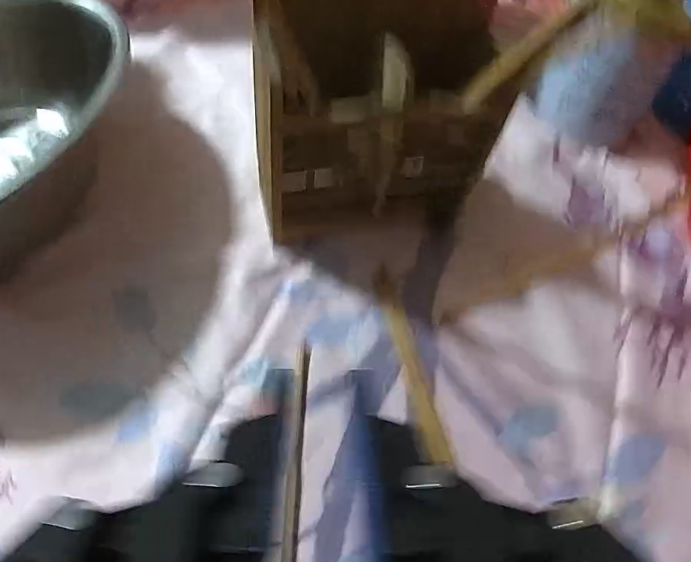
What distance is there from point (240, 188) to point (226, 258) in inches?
2.43

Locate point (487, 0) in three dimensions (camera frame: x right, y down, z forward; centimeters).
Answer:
(14.9, -28.5, 40.6)

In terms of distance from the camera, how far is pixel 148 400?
0.832 feet

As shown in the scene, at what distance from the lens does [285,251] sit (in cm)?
31.5

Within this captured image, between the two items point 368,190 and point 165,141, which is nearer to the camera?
point 368,190

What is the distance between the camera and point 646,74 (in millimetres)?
337

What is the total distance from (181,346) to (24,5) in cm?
32.3

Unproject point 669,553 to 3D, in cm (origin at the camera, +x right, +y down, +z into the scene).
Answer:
(23.5, 19.7, 23.6)

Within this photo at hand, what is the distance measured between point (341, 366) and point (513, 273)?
14.8cm

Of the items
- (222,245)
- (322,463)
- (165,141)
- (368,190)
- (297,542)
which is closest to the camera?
(297,542)

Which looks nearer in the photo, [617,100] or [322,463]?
[322,463]

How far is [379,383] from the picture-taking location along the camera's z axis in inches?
11.07

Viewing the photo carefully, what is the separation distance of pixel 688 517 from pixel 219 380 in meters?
0.354

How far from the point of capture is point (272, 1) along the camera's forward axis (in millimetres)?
148

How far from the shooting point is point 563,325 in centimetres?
31.9

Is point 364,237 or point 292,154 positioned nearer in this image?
point 292,154

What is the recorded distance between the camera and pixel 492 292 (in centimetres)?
32.4

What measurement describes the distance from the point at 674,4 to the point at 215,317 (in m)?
0.469

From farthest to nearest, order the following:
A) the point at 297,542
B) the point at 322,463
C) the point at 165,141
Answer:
the point at 165,141 > the point at 322,463 > the point at 297,542

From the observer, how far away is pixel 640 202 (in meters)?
0.394

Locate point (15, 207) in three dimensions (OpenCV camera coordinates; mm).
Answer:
(-183, -40, 213)

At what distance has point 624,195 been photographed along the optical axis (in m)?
0.398

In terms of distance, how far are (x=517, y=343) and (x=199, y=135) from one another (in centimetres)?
29.1
